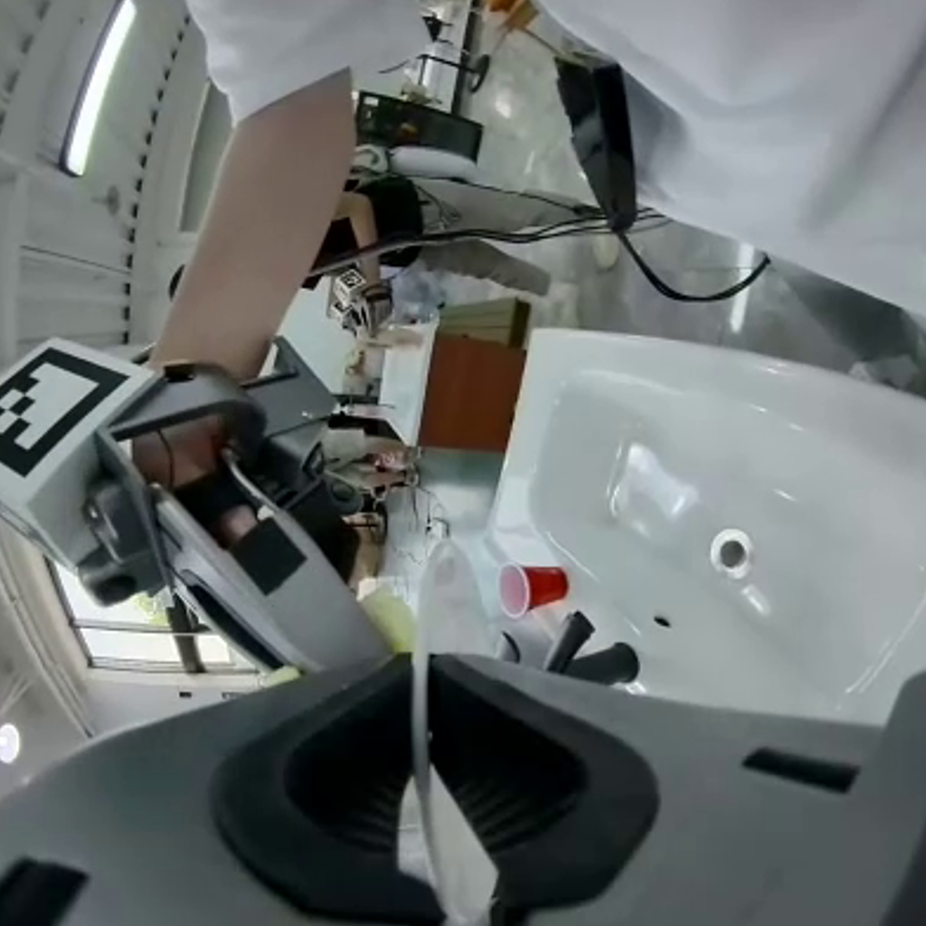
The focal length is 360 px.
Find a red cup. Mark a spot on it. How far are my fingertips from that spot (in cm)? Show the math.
Where the fingertips would meet: at (443, 647), depth ≈ 11.0 cm
Red cup: at (527, 589), depth ≈ 43.0 cm
Forward = object depth - fingertip depth = 43.0 - 11.0 = 32.0 cm
Right of the fingertips ≈ 12.9 cm
Down from the fingertips ≈ 8.1 cm
Distance = sqrt(forward^2 + right^2 + down^2) = sqrt(32.0^2 + 12.9^2 + 8.1^2) = 35.4 cm
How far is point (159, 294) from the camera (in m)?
2.655
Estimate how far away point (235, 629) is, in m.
0.141
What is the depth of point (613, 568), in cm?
43.0
